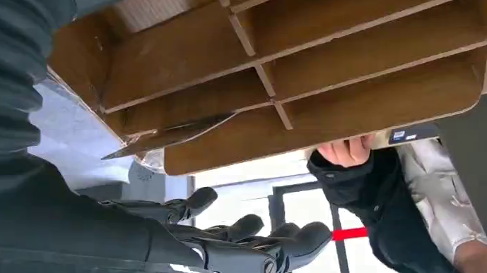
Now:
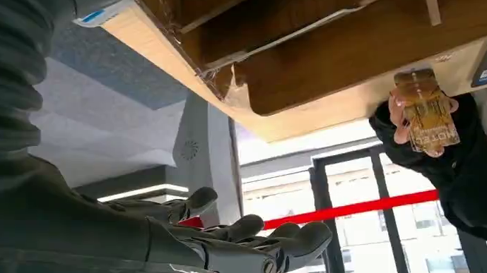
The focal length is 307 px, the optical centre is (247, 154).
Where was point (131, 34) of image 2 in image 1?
hidden
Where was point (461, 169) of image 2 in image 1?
[383, 212]
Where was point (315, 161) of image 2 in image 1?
[275, 189]
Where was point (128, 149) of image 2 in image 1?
[84, 163]
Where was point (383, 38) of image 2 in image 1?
[259, 131]
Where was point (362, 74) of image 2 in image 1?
[243, 156]
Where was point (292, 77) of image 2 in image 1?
[197, 149]
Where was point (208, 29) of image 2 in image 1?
[132, 107]
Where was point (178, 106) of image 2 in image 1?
hidden
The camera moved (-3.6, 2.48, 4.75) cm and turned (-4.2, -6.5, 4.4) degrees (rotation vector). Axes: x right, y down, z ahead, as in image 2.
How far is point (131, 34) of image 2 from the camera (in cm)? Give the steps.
Same point in image 1: hidden, so can't triangulate
Estimated depth ≈ 29.8 cm
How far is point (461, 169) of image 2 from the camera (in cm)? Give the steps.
Same point in image 1: (383, 212)
Lens distortion: small
Corrected for the turn = (383, 212) rotated by (4.2, 6.5, -4.4) degrees = (429, 179)
Disparity in x = 429 - 461 = -32 px
Pixels from centre = 429 - 247 = 182 px
Depth = (focal length * move right - pixels from centre * move ahead) / disparity = (307 * (-3.6) - 182 * 4.75) / (-32) = (-1105.2 - 864.5) / (-32) = -1969.7 / (-32) = 61.6 cm
